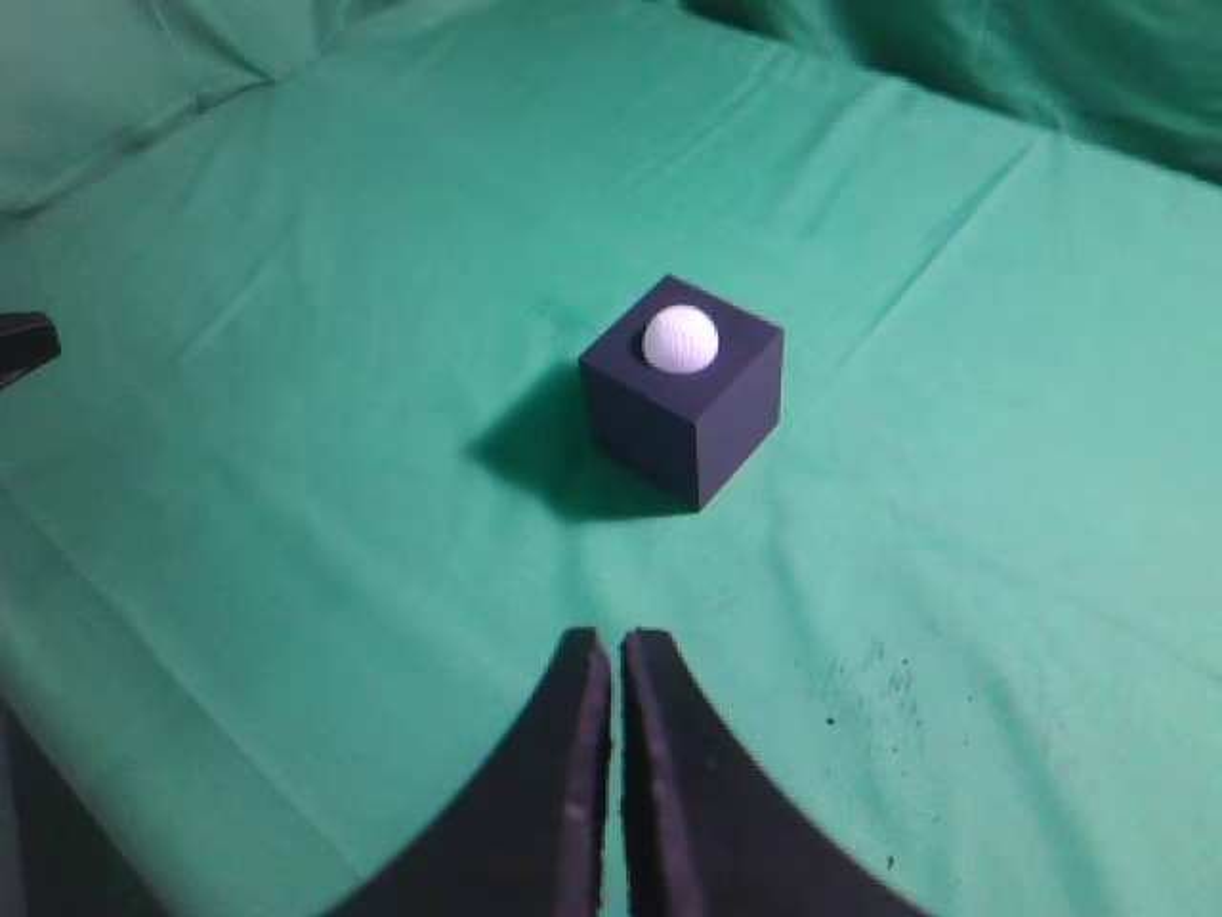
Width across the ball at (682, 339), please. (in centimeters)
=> 4.0
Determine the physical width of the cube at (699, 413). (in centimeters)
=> 11.0
